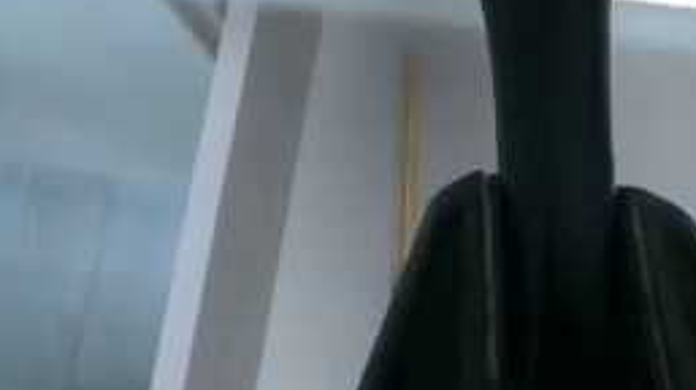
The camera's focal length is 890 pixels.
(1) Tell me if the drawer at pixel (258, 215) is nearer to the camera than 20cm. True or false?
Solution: False
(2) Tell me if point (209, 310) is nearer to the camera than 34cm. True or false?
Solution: False
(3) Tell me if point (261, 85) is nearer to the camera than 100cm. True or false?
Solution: True
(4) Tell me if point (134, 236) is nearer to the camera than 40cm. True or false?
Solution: False
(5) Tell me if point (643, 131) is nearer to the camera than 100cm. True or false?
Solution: True
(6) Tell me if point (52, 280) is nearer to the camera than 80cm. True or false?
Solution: False
